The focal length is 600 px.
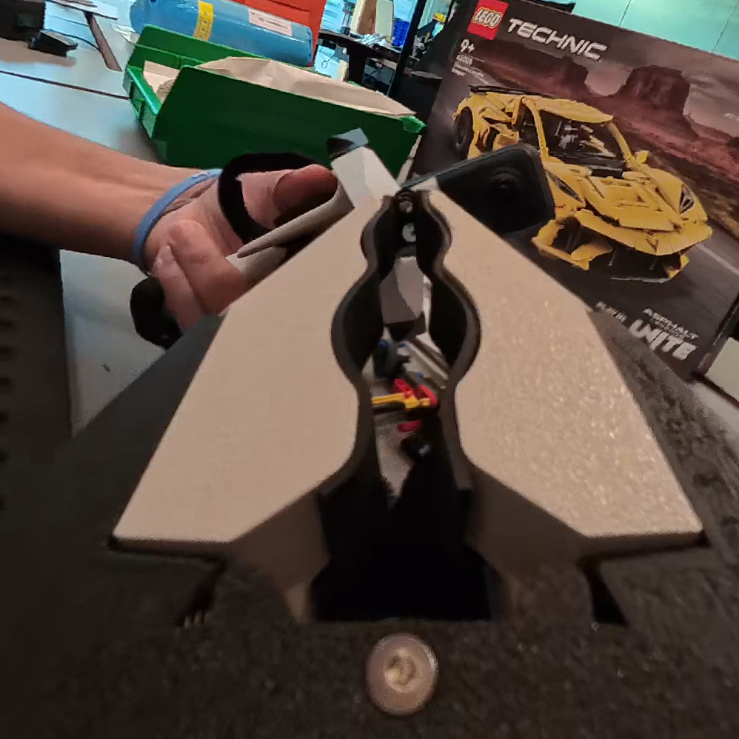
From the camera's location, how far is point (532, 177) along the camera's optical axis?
0.277 meters

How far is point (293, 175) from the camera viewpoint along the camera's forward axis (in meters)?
0.214

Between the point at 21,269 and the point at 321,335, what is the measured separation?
293 millimetres

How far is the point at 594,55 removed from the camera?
0.507 metres

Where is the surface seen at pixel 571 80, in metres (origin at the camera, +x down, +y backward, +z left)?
(-0.285, -0.527, -0.198)

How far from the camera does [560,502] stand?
7.0 centimetres

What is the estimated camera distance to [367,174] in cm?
17.7

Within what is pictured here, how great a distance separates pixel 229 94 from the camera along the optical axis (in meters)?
0.538

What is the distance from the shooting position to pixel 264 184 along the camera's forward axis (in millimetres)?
235

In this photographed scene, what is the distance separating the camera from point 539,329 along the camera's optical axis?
0.091 meters

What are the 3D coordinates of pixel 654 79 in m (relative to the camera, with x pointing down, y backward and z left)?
(-0.260, -0.475, -0.255)

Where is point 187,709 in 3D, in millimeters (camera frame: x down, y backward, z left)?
(26, -54, 14)

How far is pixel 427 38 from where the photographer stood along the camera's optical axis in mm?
3813
